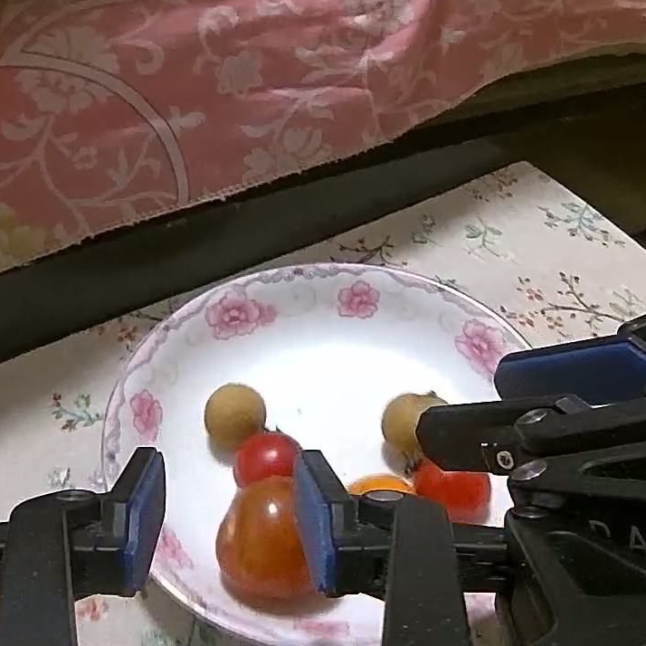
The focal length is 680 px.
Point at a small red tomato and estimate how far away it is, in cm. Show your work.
Location: (268, 456)
Edge pixels: (233, 463), (298, 449)
Span in the image = sqrt((298 - 233)**2 + (463 - 449)**2) = 66 px
True span ~ 2.5 cm
Distance from the camera = focal length * true span / span in the image = 680 * 2.5 / 66 = 25.8 cm
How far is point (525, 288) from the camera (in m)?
0.344
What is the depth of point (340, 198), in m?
0.367
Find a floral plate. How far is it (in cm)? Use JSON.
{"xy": [146, 413], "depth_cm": 27.3}
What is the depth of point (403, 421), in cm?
25.7
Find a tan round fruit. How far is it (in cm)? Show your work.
Location: (234, 411)
Edge pixels: (208, 431), (259, 394)
Span in the image = sqrt((259 - 208)**2 + (431 - 394)**2) = 63 px
True span ~ 2.6 cm
Distance from the camera = focal length * true span / span in the image = 680 * 2.6 / 63 = 28.1 cm
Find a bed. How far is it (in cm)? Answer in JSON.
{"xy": [146, 106], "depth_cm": 29.9}
